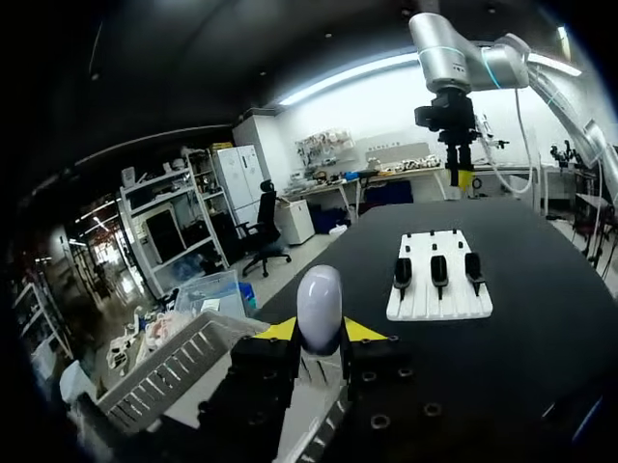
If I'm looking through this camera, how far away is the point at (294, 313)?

It's about 341 millimetres away.

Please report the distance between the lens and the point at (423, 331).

Close to 223 millimetres.

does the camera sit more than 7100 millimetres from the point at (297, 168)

Nope.

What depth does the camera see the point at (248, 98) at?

Maybe 3035 millimetres.

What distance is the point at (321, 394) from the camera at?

Roughly 180 millimetres.

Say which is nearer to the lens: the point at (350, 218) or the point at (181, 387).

It looks like the point at (181, 387) is nearer.

